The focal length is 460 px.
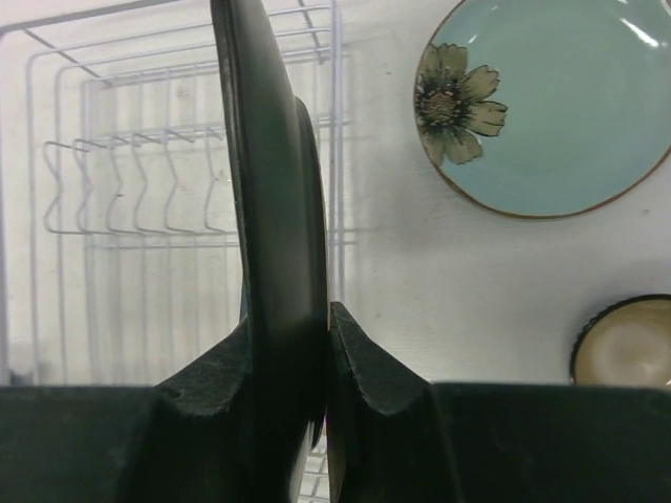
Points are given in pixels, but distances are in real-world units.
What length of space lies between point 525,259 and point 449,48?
187 millimetres

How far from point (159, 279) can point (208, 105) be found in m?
0.186

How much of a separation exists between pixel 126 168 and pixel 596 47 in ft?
1.462

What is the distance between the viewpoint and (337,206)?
42.1cm

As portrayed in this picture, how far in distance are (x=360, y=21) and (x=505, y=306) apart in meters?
0.283

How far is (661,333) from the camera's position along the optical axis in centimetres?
34.8

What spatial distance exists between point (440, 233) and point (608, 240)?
130mm

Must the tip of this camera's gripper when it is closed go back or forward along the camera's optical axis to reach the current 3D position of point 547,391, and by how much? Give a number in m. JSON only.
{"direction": "back", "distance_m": 0.114}

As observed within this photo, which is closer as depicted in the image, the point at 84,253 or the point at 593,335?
the point at 593,335

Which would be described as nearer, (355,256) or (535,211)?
(535,211)

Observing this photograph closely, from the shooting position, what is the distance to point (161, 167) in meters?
0.463

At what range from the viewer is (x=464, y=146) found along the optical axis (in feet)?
1.270

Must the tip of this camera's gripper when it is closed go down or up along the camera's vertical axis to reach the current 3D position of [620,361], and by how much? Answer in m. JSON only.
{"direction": "down", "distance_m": 0.068}

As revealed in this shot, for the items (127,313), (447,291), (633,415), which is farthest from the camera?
(127,313)

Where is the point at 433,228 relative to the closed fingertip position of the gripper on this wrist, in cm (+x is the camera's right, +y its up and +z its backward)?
(9.8, 3.8, -25.7)

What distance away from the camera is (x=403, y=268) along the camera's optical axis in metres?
0.413

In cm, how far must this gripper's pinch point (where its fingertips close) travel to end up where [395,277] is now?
27.4

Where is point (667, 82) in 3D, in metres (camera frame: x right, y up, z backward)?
(0.246, 0.126, -0.350)

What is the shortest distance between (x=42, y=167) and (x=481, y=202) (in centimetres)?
47.2

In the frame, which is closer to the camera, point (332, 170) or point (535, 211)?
point (535, 211)

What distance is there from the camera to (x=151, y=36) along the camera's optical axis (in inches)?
18.06

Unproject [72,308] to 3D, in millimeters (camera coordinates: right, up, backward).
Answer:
(-297, -65, -495)

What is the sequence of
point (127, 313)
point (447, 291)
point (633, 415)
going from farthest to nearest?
point (127, 313), point (447, 291), point (633, 415)

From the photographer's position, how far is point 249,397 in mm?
76

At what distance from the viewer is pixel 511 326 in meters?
0.394

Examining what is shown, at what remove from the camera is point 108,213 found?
480 mm

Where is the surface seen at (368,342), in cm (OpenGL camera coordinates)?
(0.7, -2.0, -10.4)
